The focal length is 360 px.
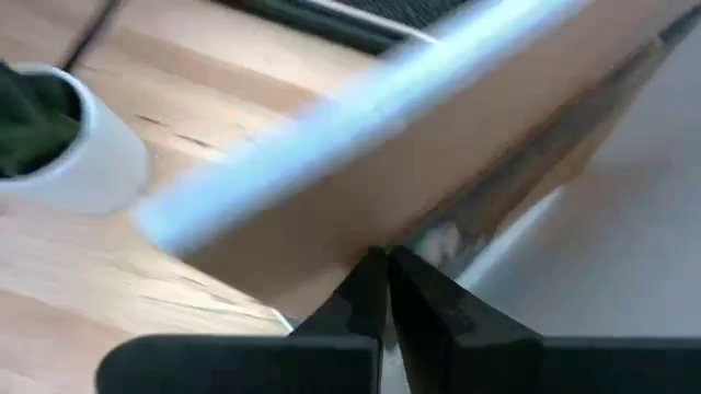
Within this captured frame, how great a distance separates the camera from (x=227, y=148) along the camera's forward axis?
11.07 inches

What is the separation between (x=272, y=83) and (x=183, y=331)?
0.202m

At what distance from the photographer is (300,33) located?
0.316 metres

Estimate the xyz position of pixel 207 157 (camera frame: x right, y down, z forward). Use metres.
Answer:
(-0.113, -0.033, 0.278)

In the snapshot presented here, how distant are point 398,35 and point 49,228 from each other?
0.310 m

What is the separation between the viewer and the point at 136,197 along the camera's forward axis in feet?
0.866

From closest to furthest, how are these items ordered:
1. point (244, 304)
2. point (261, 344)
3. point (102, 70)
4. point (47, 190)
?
point (261, 344) < point (47, 190) < point (244, 304) < point (102, 70)

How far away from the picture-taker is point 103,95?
0.931ft

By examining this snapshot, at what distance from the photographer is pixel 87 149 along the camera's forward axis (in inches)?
7.90

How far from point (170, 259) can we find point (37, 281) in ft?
0.286

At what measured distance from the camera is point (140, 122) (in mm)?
281

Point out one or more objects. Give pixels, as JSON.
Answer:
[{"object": "tan panel", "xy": [439, 164]}]

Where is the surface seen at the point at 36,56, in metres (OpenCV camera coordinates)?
(-0.257, -0.116, 0.288)

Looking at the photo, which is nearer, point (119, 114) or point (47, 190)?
point (47, 190)

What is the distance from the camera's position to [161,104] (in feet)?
0.939

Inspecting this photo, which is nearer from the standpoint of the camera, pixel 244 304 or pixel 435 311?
pixel 435 311

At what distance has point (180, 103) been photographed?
28.8 centimetres
